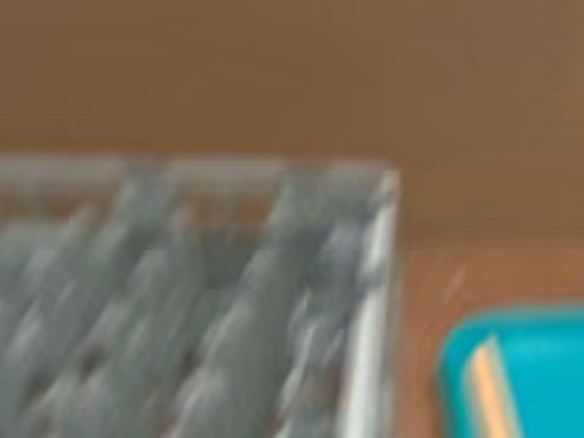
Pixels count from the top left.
**Question:** In terms of distance from the camera, by what margin does the spot at pixel (x=379, y=45) exceed the spot at pixel (x=577, y=322)? [millimetres]
**Answer:** 107 mm

**Question:** what is distance of the rack @ (x=21, y=369) to the camera
[millimetres]
**Answer:** 449 mm

**Question:** How much farther off is the spot at pixel (x=421, y=43) than the spot at pixel (x=246, y=325)? [millimetres]
**Answer:** 138 mm

**Question:** How much larger is the depth of the spot at pixel (x=511, y=16) than that of the spot at pixel (x=176, y=360)? [millimetres]
**Answer:** 124 mm

**Question:** Checking: how far is the spot at pixel (x=305, y=186) from my camera right now? [millimetres]
**Answer:** 489 mm

**Question:** Quick check: how far is the rack @ (x=21, y=369) from the spot at pixel (x=176, y=360)? [millimetres]
**Answer:** 77 mm

